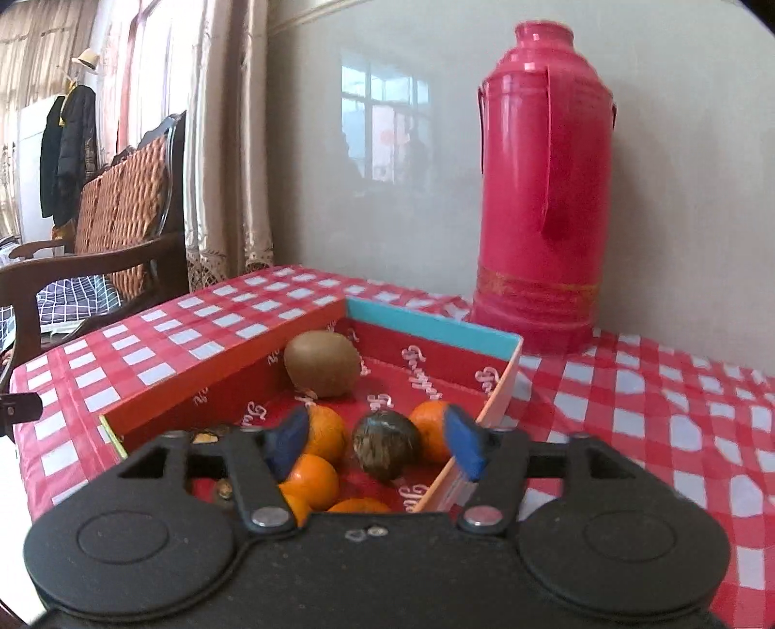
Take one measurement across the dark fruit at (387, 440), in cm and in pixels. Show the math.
True size ~ 3.6 cm
Endpoints: (360, 464), (410, 421)
Size in pixels = sqrt((410 - 360)**2 + (464 - 421)**2) = 66 px
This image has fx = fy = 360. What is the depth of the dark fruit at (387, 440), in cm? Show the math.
Distance = focal length * true size / size in pixels = 360 * 3.6 / 66 = 19.6 cm
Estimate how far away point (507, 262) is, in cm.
33.5
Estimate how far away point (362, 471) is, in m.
0.207
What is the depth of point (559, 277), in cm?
31.2
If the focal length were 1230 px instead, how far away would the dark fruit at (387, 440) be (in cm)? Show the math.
Distance = focal length * true size / size in pixels = 1230 * 3.6 / 66 = 67.1 cm
